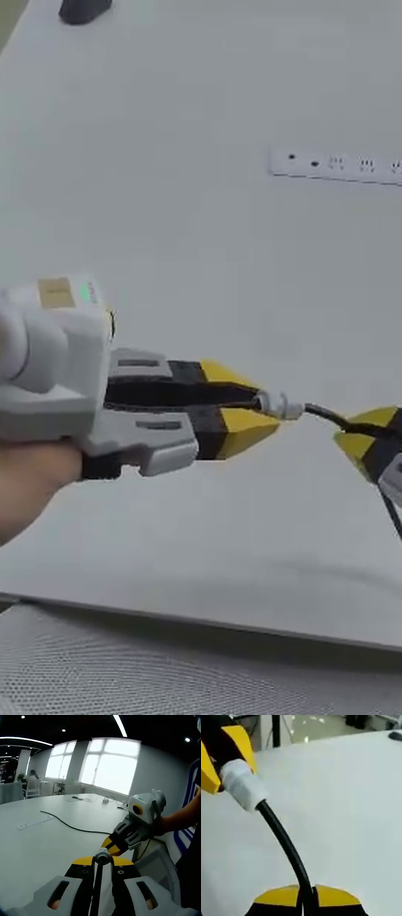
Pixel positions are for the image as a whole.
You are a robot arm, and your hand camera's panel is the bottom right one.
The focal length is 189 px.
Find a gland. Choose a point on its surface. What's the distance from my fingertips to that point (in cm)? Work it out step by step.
Where the fingertips would meet: at (305, 880), depth: about 12.5 cm
Gland: at (239, 785), depth: about 10.3 cm
Ahead = object depth - fingertip depth = 10.3 - 12.5 = -2.2 cm
Right of the fingertips: about -3.8 cm
Down from the fingertips: about -6.7 cm
Straight-line distance = sqrt(ahead^2 + right^2 + down^2) = sqrt((-2.2)^2 + (-3.8)^2 + (-6.7)^2) = 8.0 cm
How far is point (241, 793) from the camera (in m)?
0.102
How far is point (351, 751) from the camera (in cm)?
66.4
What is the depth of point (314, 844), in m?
0.328
